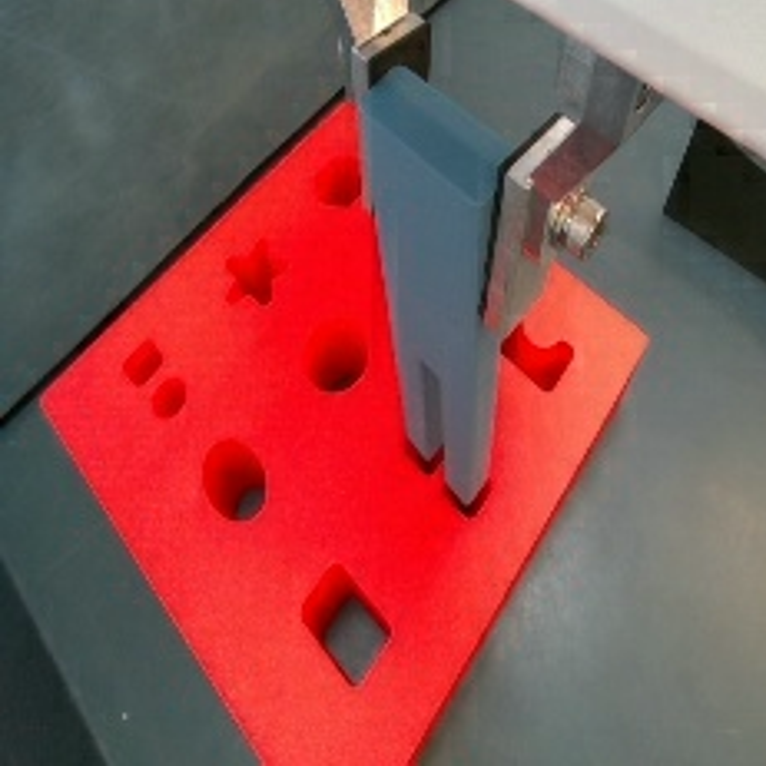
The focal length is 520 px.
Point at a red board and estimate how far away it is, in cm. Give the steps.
Pixel: (260, 356)
Edges: (136, 304), (510, 590)
Size in pixels = sqrt((510 - 136)^2 + (590 - 304)^2) = 471 px
Actual size ≈ 23.2 cm
Distance from the camera = focal length * actual size / size in pixels = 520 * 23.2 / 471 = 25.6 cm
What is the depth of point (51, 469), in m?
0.309
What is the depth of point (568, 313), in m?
0.279
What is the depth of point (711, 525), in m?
0.279
